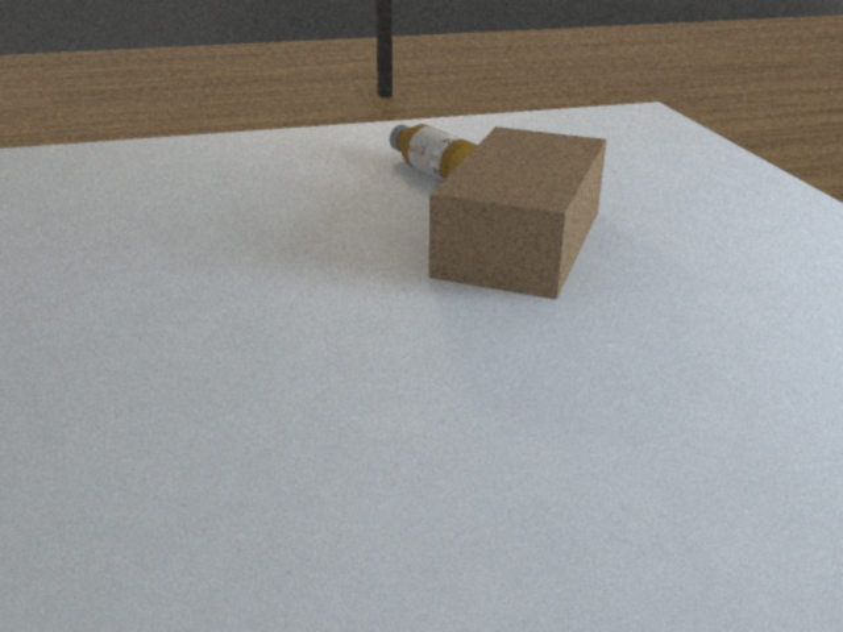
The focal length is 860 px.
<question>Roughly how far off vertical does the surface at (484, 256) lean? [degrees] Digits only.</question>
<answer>0</answer>
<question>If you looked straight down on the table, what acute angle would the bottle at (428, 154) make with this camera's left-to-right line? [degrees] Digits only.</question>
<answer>52</answer>
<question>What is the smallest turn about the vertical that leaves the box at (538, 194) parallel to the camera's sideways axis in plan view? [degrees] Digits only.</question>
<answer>70</answer>
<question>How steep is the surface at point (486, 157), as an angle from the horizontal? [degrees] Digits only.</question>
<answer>0</answer>
